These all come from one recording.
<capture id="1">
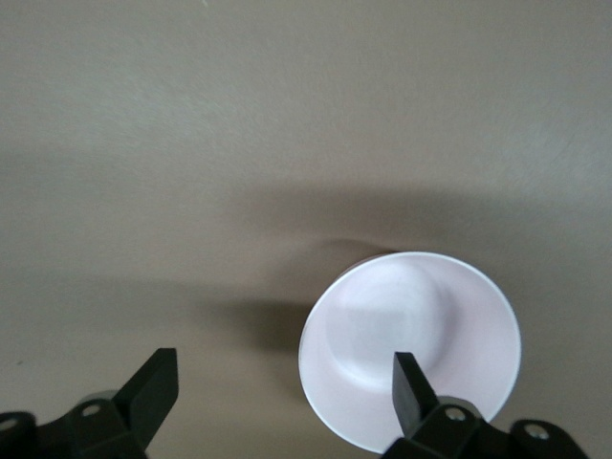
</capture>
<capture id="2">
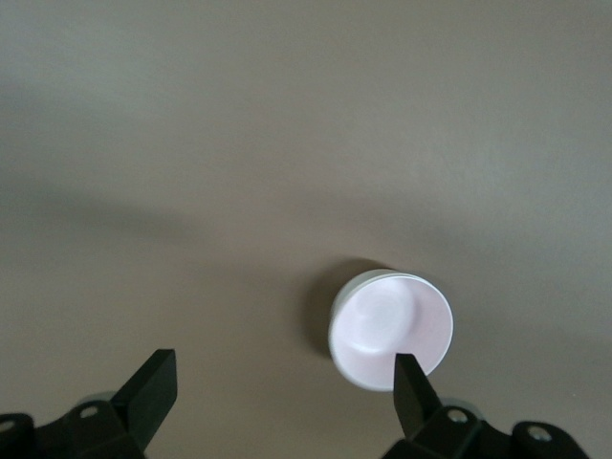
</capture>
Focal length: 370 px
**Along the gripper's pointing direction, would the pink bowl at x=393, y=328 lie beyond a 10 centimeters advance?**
Yes

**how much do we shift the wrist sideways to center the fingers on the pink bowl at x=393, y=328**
Right 9.8 centimeters

